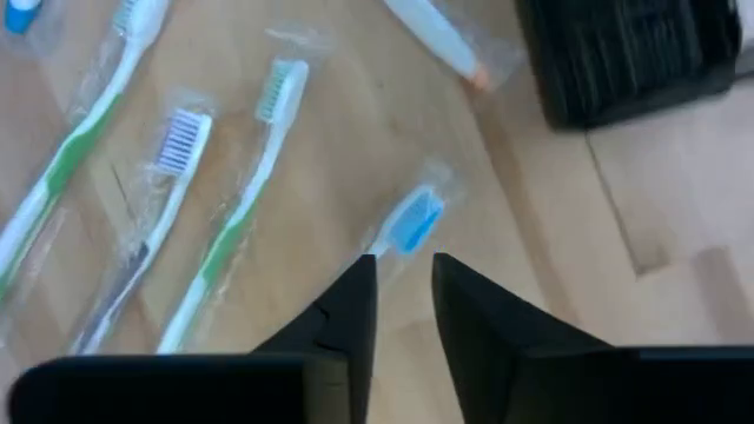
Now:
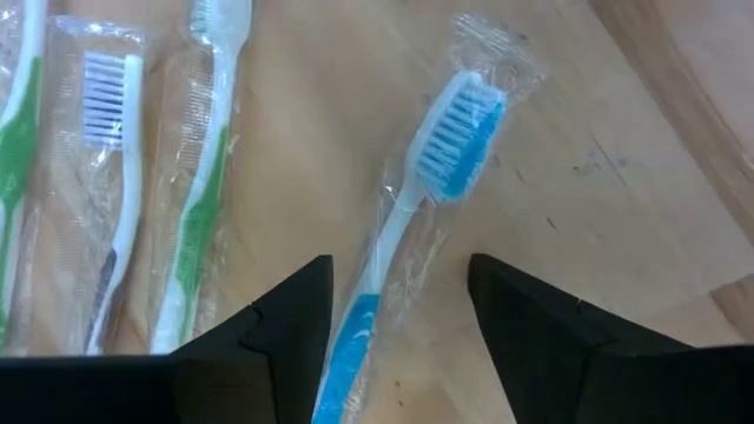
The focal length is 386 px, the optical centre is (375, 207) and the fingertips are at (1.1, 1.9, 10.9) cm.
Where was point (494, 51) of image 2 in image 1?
[442, 178]
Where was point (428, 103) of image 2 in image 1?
[396, 194]
